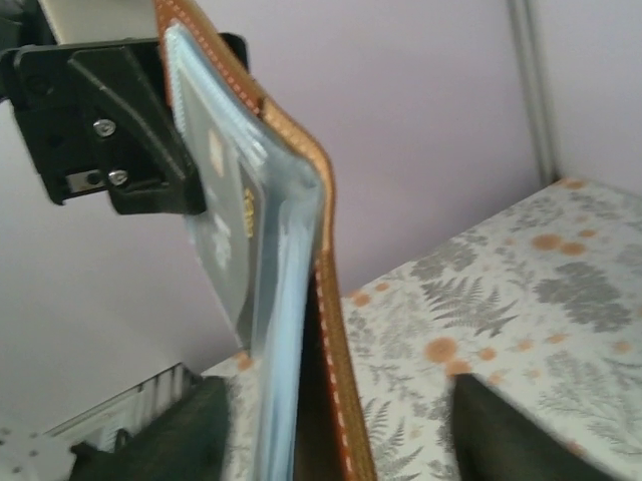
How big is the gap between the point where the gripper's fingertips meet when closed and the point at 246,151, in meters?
0.061

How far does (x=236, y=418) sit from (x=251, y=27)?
20.36 inches

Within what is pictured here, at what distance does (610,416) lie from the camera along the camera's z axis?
1.251 feet

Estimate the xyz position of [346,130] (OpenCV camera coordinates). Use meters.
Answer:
(0.039, -0.165, 0.648)

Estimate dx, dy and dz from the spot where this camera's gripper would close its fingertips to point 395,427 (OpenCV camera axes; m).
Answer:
(0.077, 0.170, 0.371)

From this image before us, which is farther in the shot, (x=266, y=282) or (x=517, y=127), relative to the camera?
(x=517, y=127)

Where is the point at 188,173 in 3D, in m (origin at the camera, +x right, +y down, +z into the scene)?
(-0.040, -0.020, 0.133)

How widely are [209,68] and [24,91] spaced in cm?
10.4

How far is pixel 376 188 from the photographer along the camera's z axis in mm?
695

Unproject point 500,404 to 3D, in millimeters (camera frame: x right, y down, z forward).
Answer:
(31, 29, 73)

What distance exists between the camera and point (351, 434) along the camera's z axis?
83 millimetres

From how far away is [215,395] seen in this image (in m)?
0.087

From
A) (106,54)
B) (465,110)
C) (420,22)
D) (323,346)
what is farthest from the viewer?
(465,110)

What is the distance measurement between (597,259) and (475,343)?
0.202m

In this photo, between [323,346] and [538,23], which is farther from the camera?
[538,23]

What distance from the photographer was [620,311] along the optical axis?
46.9 cm

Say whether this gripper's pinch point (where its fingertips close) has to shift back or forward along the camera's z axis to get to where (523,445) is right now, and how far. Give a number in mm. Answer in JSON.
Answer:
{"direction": "back", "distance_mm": 34}

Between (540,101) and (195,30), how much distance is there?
72.0 cm

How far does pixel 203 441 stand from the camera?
0.079m

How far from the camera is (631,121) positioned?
1.856 feet

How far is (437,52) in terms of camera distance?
636 mm

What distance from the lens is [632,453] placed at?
35.0 centimetres

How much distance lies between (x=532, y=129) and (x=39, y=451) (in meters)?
0.791

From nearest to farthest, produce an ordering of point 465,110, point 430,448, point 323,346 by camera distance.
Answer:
point 323,346 < point 430,448 < point 465,110

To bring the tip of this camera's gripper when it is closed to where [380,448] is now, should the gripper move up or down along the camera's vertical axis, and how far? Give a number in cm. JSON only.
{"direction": "down", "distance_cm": 18.7}

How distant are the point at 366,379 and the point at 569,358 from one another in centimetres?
23.3

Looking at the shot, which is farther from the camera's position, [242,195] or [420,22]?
[420,22]
